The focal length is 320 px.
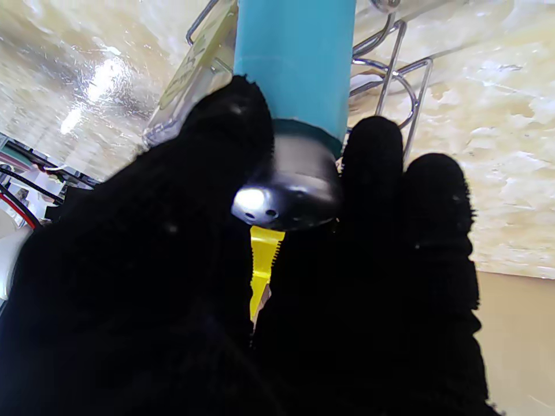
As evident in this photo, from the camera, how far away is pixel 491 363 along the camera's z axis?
1.292 feet

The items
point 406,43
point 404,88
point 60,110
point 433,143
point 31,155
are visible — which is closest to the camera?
point 406,43

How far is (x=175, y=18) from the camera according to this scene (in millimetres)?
211

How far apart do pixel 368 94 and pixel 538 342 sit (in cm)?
38.7

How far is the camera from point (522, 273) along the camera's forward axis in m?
0.390

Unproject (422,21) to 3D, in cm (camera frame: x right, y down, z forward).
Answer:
(7.2, -9.2, 15.7)

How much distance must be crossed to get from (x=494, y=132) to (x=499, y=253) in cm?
22.2

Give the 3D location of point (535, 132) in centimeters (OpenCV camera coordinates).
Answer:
(15.8, -4.6, 19.2)

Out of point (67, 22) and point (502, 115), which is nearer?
point (502, 115)

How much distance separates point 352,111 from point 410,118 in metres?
0.041

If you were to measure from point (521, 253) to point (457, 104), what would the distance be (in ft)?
0.799

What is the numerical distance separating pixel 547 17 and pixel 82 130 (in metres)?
0.541

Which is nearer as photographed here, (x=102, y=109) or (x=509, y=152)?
(x=509, y=152)

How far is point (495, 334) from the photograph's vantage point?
0.407 m

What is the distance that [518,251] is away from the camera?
1.114 ft

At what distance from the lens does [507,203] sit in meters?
0.268

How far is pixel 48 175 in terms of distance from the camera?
1.182 metres

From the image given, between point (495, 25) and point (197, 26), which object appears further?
point (197, 26)

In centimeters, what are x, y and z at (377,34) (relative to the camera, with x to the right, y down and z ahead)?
(5.3, -9.3, 17.0)

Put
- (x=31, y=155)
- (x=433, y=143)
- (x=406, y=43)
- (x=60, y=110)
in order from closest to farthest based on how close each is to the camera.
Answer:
(x=406, y=43) < (x=433, y=143) < (x=60, y=110) < (x=31, y=155)

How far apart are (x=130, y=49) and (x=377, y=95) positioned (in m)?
0.199

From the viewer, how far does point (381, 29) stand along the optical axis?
16.7 cm

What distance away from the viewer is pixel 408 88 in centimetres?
19.6
